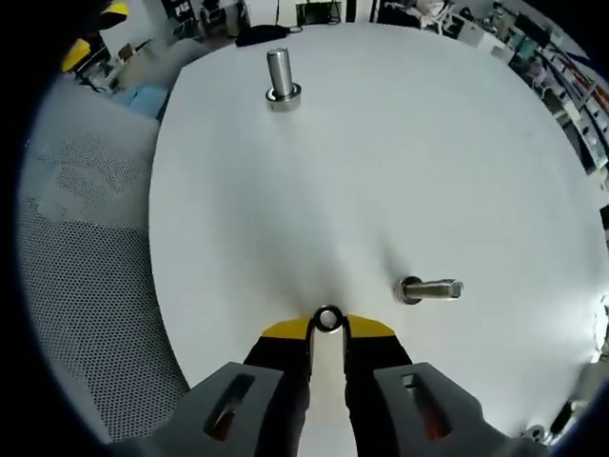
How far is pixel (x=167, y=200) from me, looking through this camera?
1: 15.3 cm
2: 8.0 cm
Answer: 1: 15.3 cm
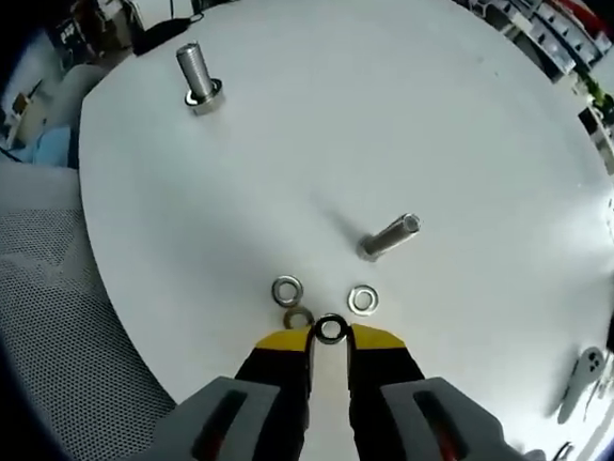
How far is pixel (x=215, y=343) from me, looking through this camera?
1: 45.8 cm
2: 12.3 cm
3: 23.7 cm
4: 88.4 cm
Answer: 2: 12.3 cm
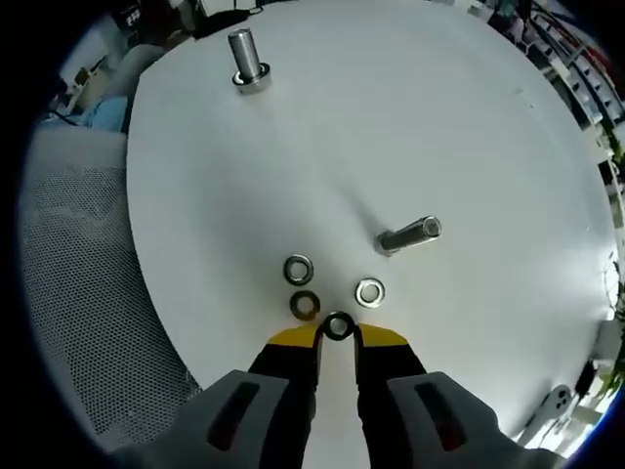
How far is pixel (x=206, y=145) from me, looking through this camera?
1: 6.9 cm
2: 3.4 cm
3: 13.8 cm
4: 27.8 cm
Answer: 3: 13.8 cm
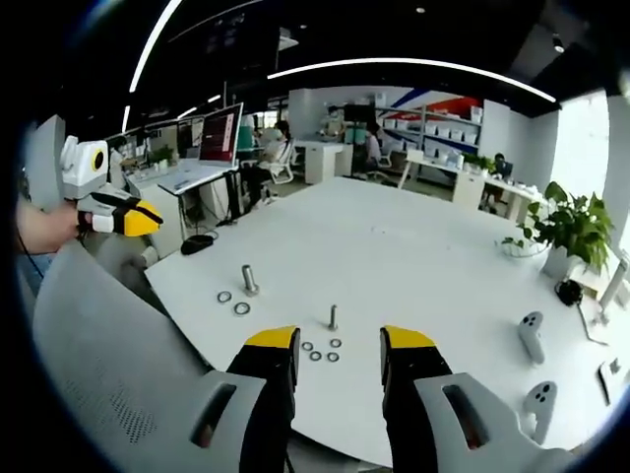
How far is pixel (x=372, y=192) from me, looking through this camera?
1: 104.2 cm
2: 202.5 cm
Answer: 1: 104.2 cm
